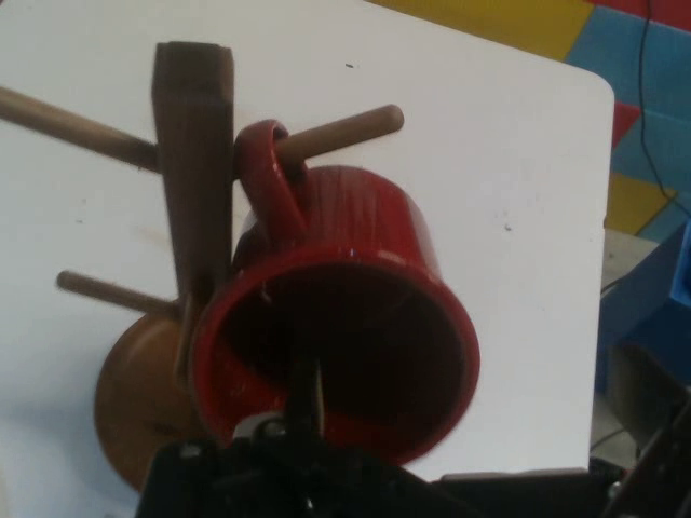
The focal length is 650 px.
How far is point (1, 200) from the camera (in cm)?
50.9
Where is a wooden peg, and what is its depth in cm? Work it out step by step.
Pixel: (340, 132)
Edge pixels: (276, 156), (402, 113)
Size in the image = √((402 − 276)² + (156 − 113)²) = 133 px
Physical size ≈ 4.5 cm
Distance = focal length × physical size / size in the image = 650 × 4.5 / 133 = 22.0 cm
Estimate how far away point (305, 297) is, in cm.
30.5
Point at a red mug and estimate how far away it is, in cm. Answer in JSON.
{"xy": [356, 324], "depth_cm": 30.6}
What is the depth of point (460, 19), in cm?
98.8
